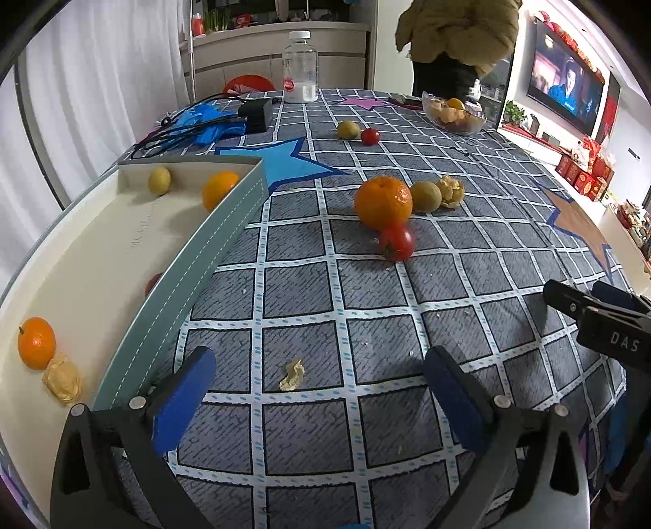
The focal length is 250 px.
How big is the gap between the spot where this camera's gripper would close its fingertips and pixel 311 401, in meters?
0.035

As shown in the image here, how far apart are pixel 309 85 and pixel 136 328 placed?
0.503 meters

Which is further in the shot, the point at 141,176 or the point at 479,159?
the point at 479,159

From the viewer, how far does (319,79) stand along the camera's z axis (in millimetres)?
1213

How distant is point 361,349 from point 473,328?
68 millimetres

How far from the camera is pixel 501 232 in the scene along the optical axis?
0.172 metres

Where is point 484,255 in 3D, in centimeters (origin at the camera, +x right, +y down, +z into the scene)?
(12.2, -1.7, 15.5)

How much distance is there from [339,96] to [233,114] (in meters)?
0.292

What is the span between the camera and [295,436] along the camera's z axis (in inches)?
3.60

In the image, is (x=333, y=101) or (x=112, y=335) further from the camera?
(x=333, y=101)

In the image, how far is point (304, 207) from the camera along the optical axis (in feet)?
0.606

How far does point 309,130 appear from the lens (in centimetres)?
29.3

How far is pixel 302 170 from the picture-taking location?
0.220 m

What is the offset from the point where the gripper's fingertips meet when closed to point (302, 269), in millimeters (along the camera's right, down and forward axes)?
(-10, -40, 17)

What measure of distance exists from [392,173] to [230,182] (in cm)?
15.2

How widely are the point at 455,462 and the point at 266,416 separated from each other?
0.293 feet

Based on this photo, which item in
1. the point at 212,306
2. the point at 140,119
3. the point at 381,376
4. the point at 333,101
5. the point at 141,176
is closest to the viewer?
the point at 381,376

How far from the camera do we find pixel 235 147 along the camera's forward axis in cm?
26.6

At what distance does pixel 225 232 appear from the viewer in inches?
5.85

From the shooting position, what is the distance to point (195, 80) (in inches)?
42.02

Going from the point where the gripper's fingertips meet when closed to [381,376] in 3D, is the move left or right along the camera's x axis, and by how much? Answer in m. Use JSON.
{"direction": "right", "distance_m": 0.029}

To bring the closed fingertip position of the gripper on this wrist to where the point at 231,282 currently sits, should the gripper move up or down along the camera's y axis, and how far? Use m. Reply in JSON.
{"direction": "up", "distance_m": 0.033}

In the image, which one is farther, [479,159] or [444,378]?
[479,159]

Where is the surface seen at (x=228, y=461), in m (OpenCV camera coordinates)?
(-0.039, 0.079, 0.082)

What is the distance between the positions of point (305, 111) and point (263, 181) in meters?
0.282

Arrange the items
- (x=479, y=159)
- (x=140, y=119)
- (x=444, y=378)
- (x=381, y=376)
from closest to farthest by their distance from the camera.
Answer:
(x=444, y=378)
(x=381, y=376)
(x=479, y=159)
(x=140, y=119)

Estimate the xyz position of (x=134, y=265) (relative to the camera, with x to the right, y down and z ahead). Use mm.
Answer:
(-134, -10, 145)
